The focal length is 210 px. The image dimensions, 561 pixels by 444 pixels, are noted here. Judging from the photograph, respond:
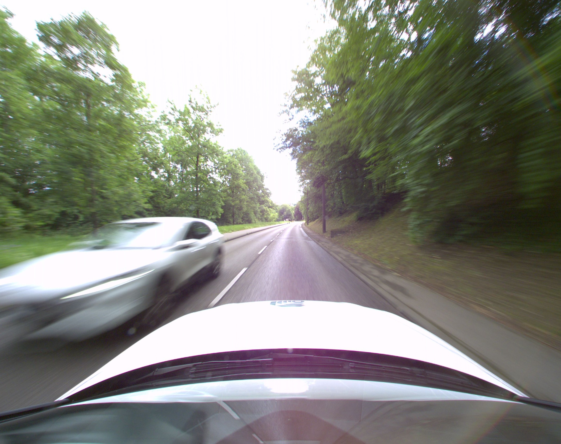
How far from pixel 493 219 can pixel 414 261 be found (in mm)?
2106

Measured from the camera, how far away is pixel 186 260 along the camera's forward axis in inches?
158

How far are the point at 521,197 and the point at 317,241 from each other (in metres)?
9.84

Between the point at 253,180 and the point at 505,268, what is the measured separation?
57.9 meters

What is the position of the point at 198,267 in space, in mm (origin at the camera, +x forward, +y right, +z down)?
(4521, -1846, 986)

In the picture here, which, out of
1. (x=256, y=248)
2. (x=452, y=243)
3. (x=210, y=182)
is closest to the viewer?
(x=452, y=243)

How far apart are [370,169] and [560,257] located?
7580 millimetres

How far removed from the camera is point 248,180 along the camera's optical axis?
57.0 metres

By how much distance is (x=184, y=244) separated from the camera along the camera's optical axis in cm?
438

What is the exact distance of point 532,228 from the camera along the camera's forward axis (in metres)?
4.42

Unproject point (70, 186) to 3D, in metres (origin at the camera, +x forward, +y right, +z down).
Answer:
(11.57, -11.82, -1.83)

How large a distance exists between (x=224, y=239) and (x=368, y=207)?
9957mm

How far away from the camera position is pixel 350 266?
260 inches

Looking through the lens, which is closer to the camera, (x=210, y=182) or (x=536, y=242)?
(x=536, y=242)

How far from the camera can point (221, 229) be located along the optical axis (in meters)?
6.65

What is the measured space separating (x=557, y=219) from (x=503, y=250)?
107 cm

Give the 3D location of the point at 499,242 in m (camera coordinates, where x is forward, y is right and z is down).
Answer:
(4.72, 4.83, 0.48)

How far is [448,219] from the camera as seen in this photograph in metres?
6.74

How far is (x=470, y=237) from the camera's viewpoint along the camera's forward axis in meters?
5.55

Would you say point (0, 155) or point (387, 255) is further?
point (0, 155)

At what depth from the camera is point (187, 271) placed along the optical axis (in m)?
4.13

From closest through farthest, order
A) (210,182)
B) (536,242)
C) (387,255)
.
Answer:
(536,242), (387,255), (210,182)
